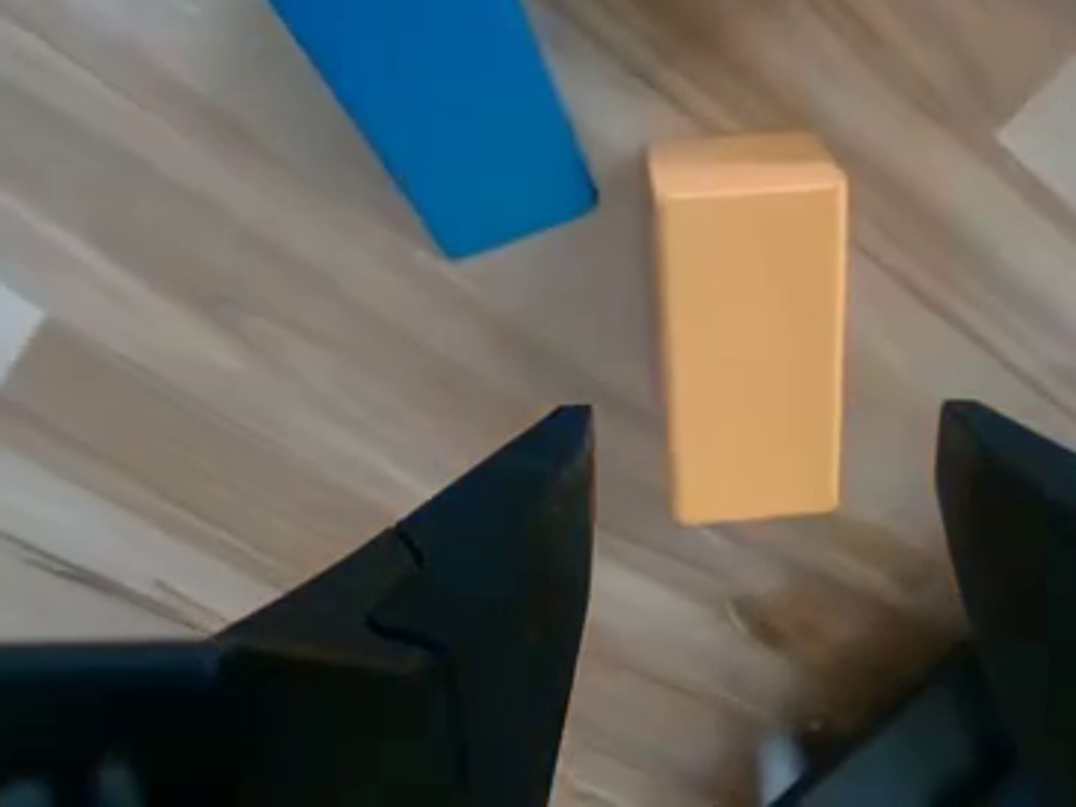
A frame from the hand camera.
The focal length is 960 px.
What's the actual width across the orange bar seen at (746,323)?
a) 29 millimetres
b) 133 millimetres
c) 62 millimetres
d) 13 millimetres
a)
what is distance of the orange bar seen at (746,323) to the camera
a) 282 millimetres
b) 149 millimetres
b)
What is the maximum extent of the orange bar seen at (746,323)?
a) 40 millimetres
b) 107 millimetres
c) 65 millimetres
c)
